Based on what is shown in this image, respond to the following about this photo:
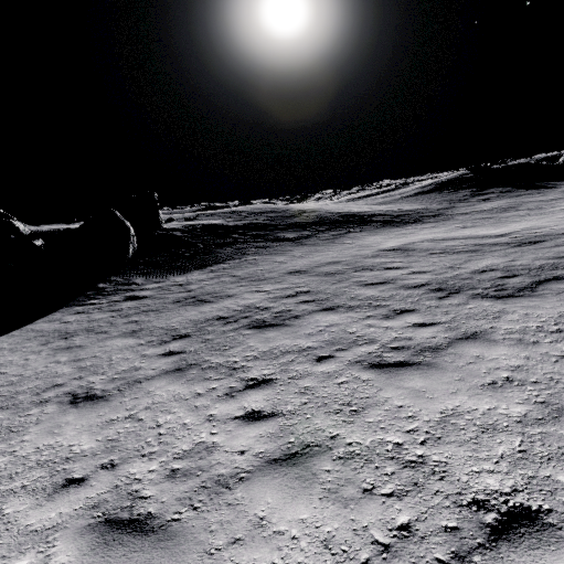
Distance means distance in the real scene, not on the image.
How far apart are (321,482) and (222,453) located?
1.43 meters

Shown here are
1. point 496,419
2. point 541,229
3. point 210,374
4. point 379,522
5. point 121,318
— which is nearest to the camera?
point 379,522

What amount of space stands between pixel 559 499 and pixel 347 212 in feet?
89.5

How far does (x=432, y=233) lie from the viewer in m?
18.2

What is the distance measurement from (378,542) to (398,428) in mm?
1505

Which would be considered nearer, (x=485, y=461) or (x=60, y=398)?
(x=485, y=461)

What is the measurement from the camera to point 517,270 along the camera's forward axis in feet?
32.4

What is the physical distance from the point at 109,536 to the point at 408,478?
2949mm

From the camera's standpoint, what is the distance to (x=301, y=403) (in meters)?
5.33

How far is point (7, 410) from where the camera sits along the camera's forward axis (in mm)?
7399

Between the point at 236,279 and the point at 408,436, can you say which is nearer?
the point at 408,436

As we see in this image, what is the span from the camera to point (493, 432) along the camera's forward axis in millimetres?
3859

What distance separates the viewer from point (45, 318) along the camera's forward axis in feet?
48.4

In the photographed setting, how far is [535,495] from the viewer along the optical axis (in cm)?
301

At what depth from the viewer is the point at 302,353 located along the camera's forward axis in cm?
718

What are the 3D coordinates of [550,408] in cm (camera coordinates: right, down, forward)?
(317, 149, 401)

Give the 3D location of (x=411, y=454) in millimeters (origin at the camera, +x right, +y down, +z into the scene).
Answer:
(1410, 1852, 3826)

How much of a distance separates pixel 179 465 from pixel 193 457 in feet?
0.58

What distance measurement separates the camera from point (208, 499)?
12.7ft

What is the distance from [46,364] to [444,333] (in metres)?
9.56

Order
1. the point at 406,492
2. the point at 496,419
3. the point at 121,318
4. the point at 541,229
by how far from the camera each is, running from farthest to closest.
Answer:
the point at 541,229 > the point at 121,318 > the point at 496,419 > the point at 406,492

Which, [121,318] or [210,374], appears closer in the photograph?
[210,374]

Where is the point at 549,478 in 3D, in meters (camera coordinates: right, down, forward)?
(2.44, 1.79, 3.14)
